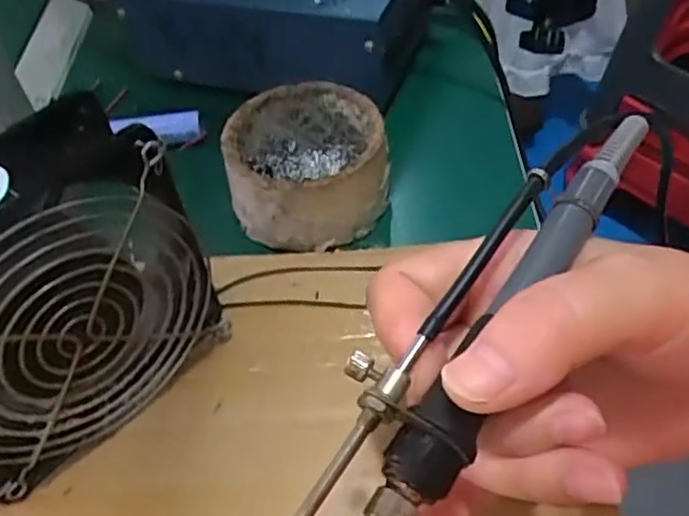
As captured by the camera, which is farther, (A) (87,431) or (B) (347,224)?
(B) (347,224)

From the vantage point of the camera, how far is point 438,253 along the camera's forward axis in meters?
0.227

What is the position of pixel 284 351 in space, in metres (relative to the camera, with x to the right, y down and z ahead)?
(-0.028, 0.043, 0.322)

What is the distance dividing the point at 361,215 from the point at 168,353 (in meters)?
0.125

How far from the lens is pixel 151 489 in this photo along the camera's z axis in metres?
0.283

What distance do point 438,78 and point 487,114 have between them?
42 millimetres

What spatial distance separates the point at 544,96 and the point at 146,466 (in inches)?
52.13

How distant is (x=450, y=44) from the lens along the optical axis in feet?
1.574

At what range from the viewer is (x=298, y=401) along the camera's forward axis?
0.305 meters

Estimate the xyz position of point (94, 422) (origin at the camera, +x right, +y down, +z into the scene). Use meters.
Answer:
(-0.103, 0.068, 0.286)

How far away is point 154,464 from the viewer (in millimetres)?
291

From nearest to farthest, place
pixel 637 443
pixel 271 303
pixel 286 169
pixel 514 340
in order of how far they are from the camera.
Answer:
pixel 514 340, pixel 637 443, pixel 271 303, pixel 286 169

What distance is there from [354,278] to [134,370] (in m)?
0.114

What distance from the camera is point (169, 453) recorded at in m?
0.294

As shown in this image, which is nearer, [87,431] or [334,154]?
[87,431]

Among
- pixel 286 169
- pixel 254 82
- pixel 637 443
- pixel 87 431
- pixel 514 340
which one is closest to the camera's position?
pixel 514 340

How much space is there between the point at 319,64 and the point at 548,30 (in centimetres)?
16.3

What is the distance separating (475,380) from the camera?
0.176 m

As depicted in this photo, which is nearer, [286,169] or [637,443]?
[637,443]

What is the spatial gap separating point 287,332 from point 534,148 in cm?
138.8

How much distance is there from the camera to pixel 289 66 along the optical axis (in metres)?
0.440

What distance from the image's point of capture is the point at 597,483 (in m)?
0.186

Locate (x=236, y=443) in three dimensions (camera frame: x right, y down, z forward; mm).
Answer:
(-46, 79, 296)
